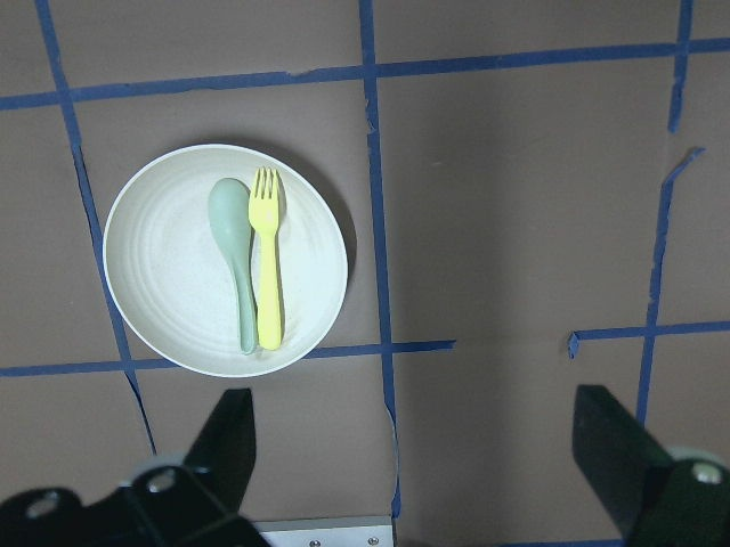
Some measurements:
> How far ahead along the tool axis is the fork at (265, 194) from the TCP, in millimeters?
276 mm
> Distance the end effector must still advance to draw level with the plate at (165, 268), in millimeters?
298 mm
> Tell me how to nudge the arm so it's aiming right at the fork at (265, 194). (in millimeters)
left 104 mm, up 44 mm
> need to line the fingers up with the plate at (165, 268), which way, left or right?
left
